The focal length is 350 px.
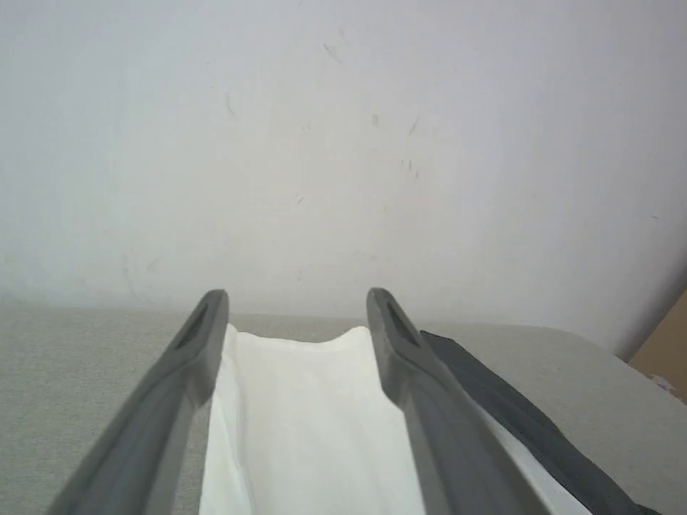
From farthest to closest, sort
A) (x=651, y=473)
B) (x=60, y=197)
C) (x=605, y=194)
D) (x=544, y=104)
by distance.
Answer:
(x=605, y=194)
(x=544, y=104)
(x=60, y=197)
(x=651, y=473)

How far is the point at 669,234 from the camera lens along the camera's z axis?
2.695ft

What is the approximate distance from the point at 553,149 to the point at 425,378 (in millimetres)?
648

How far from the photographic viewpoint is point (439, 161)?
0.55 m

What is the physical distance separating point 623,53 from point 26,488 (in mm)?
796

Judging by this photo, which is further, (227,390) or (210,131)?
(210,131)

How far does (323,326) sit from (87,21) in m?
0.44

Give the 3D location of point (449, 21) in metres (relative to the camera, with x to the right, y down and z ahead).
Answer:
(0.132, -0.297, 0.439)

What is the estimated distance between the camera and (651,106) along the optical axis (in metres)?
0.56

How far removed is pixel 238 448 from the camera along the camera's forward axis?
0.831ft

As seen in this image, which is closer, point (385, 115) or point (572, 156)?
point (385, 115)

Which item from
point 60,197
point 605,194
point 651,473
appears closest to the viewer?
point 651,473

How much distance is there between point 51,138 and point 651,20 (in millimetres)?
813

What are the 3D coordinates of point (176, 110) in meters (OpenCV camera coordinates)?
(-0.208, -0.183, 0.412)

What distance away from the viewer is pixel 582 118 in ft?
1.84

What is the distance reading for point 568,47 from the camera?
487 mm

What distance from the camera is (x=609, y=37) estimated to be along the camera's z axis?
491 millimetres

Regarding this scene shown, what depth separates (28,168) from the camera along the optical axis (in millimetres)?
392

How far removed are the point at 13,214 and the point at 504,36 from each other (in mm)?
688

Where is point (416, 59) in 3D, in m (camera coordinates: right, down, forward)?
(0.096, -0.264, 0.468)

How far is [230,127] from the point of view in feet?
1.45

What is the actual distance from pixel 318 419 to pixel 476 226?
467 millimetres
